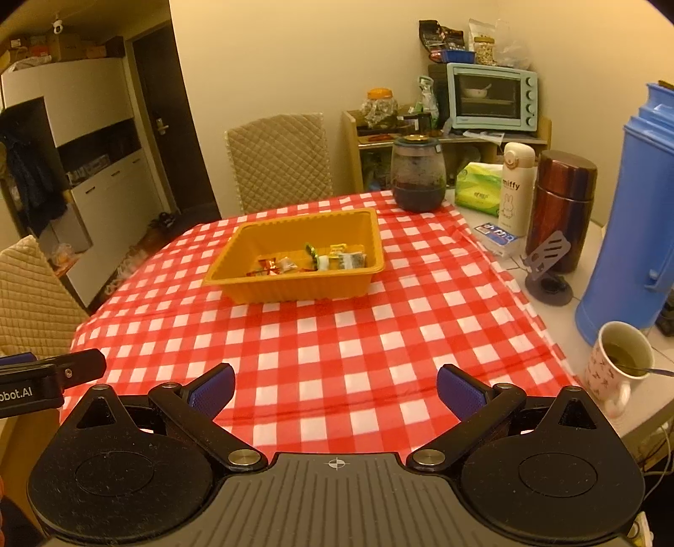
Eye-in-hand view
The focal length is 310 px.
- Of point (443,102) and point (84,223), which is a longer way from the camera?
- point (84,223)
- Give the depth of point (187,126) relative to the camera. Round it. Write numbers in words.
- two hundred sixty-three centimetres
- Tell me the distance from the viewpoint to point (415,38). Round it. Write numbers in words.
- one hundred eleven centimetres
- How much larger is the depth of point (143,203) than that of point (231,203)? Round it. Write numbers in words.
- one hundred two centimetres
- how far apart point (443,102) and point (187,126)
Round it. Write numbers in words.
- two hundred sixty-three centimetres
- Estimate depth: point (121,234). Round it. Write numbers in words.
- two hundred twenty-six centimetres
